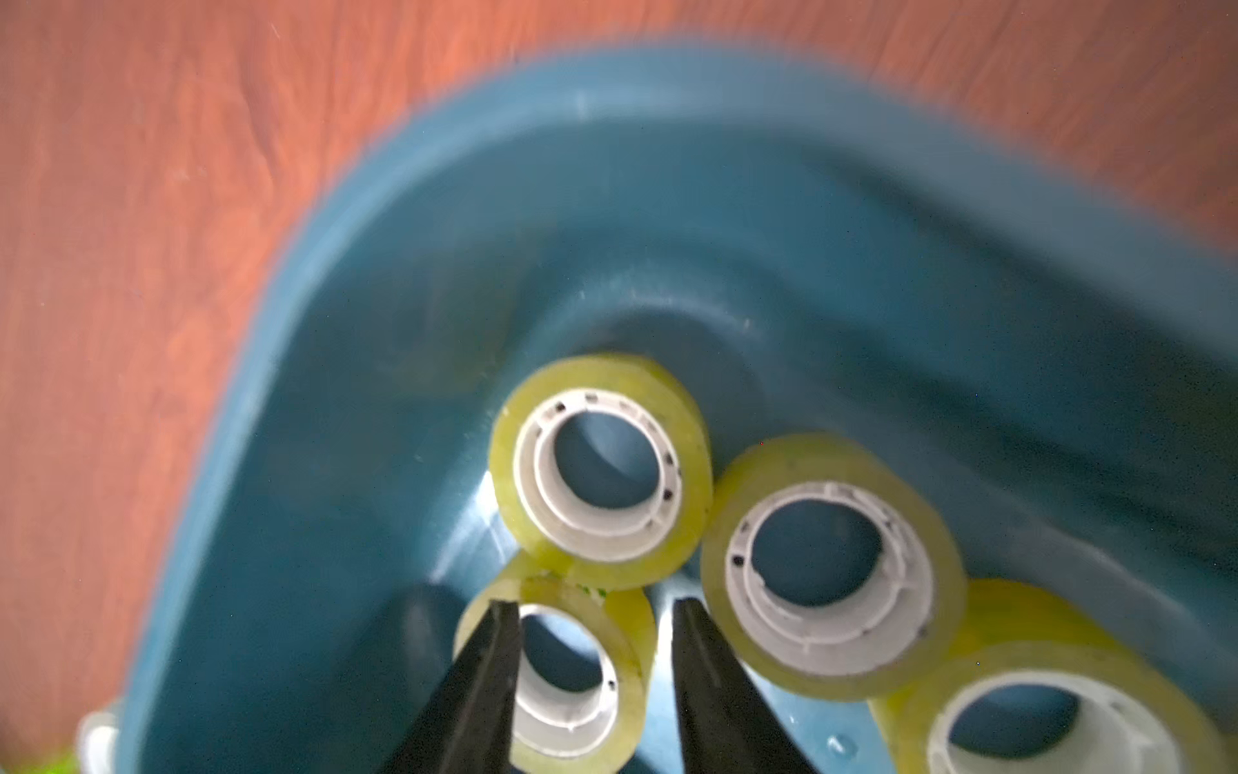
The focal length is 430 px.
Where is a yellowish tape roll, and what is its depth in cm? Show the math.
Position in the image: (603, 546)
Edge pixels: (588, 356), (613, 589)
Apparent span = sqrt((613 - 588)**2 + (589 - 356)**2) = 234 px
Real span ~ 4.8 cm
Distance from the camera = focal length * real span / apparent span = 430 * 4.8 / 234 = 8.8 cm
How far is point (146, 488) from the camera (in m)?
0.161
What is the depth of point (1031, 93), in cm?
8.2
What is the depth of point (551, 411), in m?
0.096
